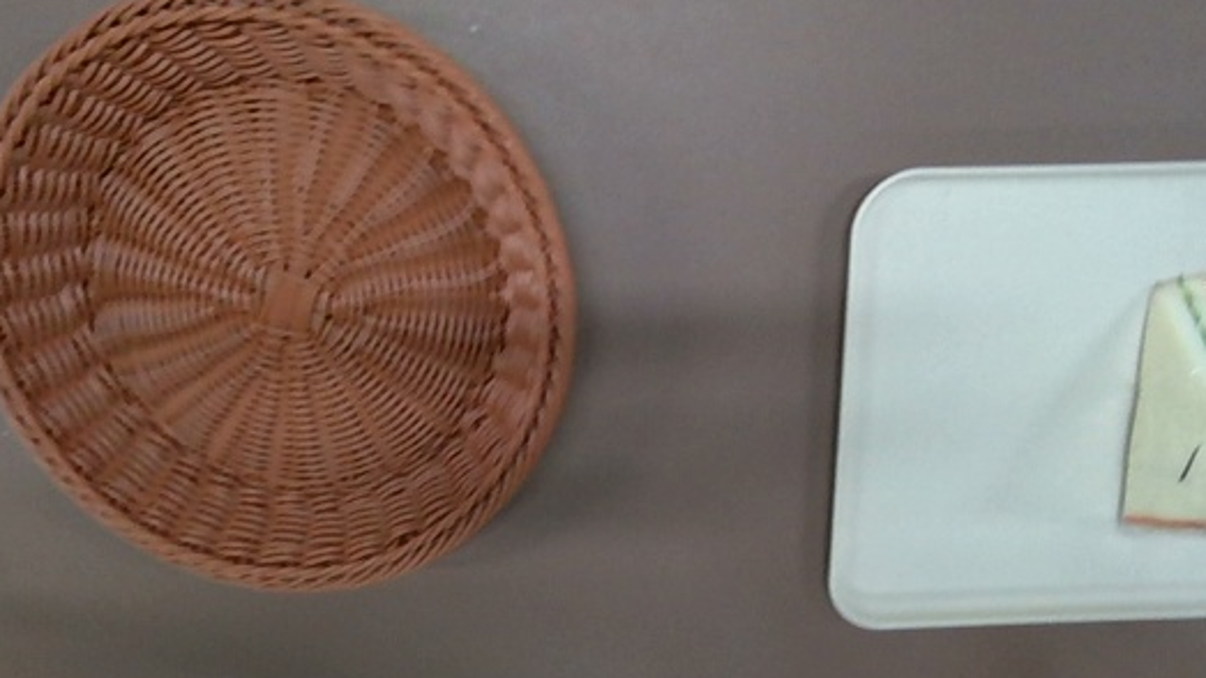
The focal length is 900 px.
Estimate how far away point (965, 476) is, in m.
0.516
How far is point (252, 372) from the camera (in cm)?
47.8
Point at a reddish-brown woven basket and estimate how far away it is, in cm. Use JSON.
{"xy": [268, 277], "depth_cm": 46.1}
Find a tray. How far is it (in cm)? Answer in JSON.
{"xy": [995, 298], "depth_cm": 48.3}
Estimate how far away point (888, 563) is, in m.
0.532
